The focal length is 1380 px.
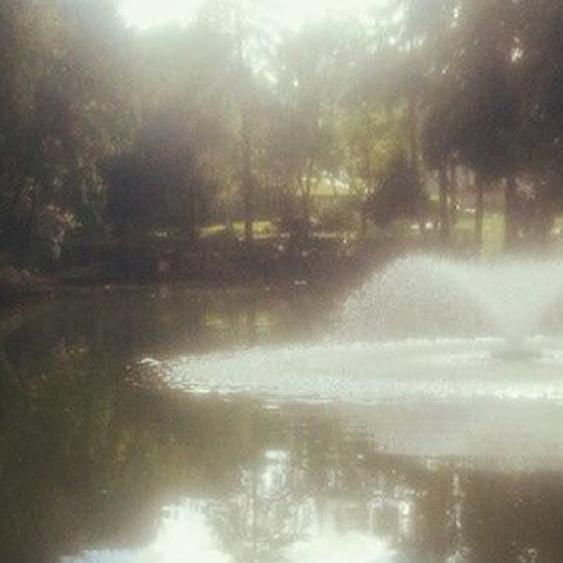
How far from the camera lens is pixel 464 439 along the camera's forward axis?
48.7 ft

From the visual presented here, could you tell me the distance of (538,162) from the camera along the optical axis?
42.9 meters

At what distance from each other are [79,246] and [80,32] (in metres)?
13.7

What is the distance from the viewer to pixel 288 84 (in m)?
70.0

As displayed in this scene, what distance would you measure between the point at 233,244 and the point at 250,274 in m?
4.60

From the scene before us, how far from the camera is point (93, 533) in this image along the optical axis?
36.4ft

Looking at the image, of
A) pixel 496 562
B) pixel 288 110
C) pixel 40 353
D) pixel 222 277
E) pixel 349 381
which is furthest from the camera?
pixel 288 110

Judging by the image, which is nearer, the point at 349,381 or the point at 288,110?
the point at 349,381

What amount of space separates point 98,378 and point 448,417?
743 cm

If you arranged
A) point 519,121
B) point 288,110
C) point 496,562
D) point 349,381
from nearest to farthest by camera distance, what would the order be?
point 496,562 → point 349,381 → point 519,121 → point 288,110

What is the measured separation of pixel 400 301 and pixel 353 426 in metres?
28.8

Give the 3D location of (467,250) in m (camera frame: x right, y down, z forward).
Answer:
(8.00, -1.32, 59.27)

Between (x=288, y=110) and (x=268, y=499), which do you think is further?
(x=288, y=110)

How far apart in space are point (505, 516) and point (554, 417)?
5585mm

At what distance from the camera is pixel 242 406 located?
18.0 meters

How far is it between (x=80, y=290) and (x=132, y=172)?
50.4 feet

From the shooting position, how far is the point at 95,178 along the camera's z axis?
163 feet

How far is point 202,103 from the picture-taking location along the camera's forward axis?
204 feet

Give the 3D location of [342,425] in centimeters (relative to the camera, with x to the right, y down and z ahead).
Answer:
(71, 168, 1610)

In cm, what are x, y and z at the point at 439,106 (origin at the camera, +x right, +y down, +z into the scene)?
(560, -621, 4897)

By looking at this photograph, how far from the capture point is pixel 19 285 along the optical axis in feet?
158

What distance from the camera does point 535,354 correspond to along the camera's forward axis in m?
24.3

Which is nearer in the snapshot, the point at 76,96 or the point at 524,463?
the point at 524,463
